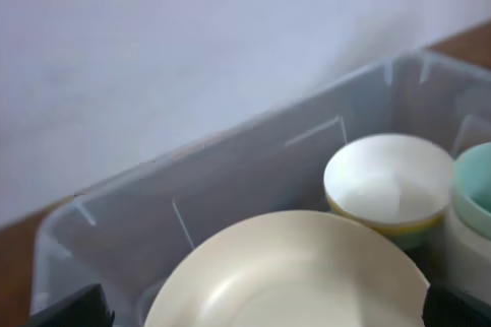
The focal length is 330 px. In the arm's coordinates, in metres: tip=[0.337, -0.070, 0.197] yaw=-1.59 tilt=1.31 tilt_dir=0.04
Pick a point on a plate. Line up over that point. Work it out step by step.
Plate: pixel (285, 296)
Spot straight below the gripper: below the picture
Gap right in the picture ~ -0.026 m
Gap up in the picture ~ 0.102 m
Picture right, in the arm's axes = (cos(yaw), sin(yaw)) = (cos(-1.59), sin(-1.59)) = (-0.019, -1.000)
Picture up, in the arm's axes = (-sin(yaw), cos(yaw)) = (1.000, -0.019)
Move = gap right * picture right + gap up * picture up = -0.026 * (-0.019, -1.000) + 0.102 * (1.000, -0.019) = (0.102, 0.024) m
Target = tip + move = (0.337, -0.070) + (0.102, 0.024) = (0.439, -0.046) m
Distance to move = sqrt(0.102**2 + 0.024**2) = 0.105 m
Lined up before the move (within 0.02 m)? 0.105 >= 0.02, so no
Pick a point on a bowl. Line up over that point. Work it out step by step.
Bowl: pixel (388, 184)
Spot straight below the gripper: below the picture
Gap right in the picture ~ 0.092 m
Gap up in the picture ~ 0.220 m
Picture right, in the arm's axes = (cos(yaw), sin(yaw)) = (cos(-1.59), sin(-1.59)) = (-0.019, -1.000)
Picture up, in the arm's axes = (-sin(yaw), cos(yaw)) = (1.000, -0.019)
Move = gap right * picture right + gap up * picture up = 0.092 * (-0.019, -1.000) + 0.220 * (1.000, -0.019) = (0.218, -0.096) m
Target = tip + move = (0.337, -0.070) + (0.218, -0.096) = (0.555, -0.166) m
Distance to move = sqrt(0.218**2 + (-0.096)**2) = 0.238 m
Lined up before the move (within 0.02 m)? 0.238 >= 0.02, so no
